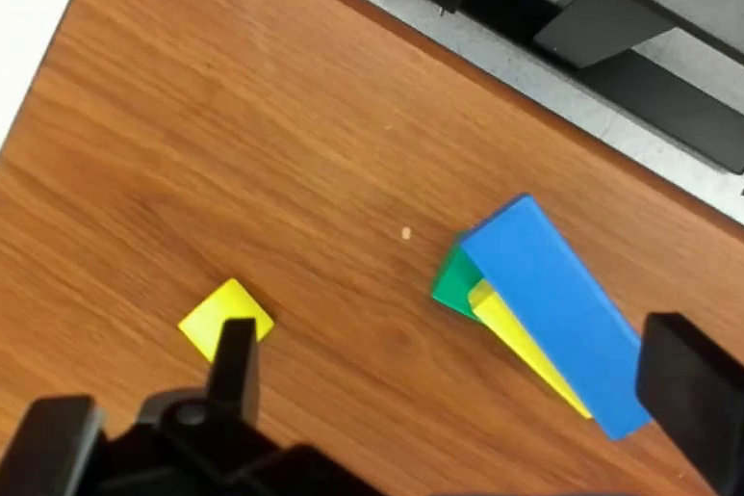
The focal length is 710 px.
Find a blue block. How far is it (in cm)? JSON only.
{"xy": [527, 262], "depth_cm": 26.1}
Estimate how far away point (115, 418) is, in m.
0.38
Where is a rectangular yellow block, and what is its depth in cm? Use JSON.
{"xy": [493, 312], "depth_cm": 28.4}
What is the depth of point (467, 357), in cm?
34.9
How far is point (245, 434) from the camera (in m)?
0.11
